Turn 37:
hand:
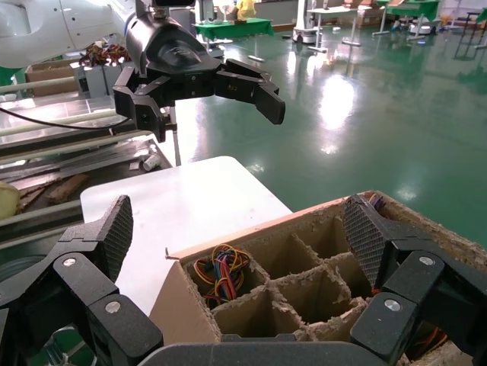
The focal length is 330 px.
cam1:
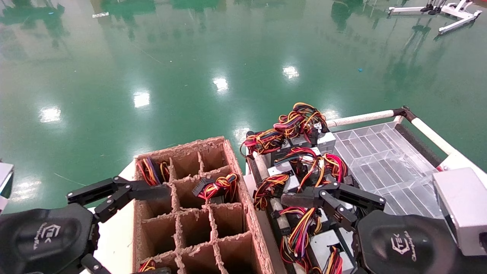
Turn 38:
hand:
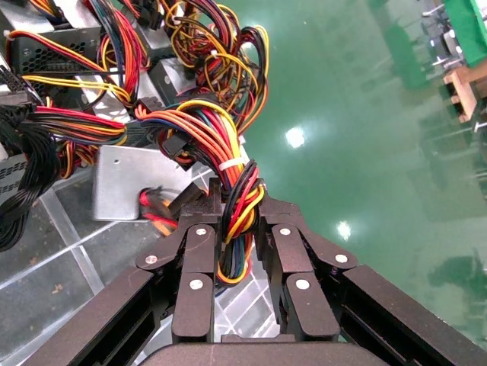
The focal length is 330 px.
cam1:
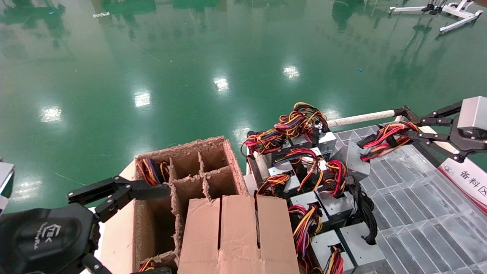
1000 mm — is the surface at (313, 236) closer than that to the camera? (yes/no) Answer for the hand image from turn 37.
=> yes
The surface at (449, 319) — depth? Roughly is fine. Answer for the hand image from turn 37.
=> About 99 mm.
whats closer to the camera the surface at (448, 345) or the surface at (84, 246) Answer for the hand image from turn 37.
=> The surface at (84, 246), I think.
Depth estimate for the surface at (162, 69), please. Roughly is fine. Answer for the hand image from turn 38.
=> About 394 mm.
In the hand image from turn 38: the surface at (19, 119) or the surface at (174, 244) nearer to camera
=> The surface at (174, 244) is closer.
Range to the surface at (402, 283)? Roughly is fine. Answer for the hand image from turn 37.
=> The camera is 91 mm from the surface at (402, 283).
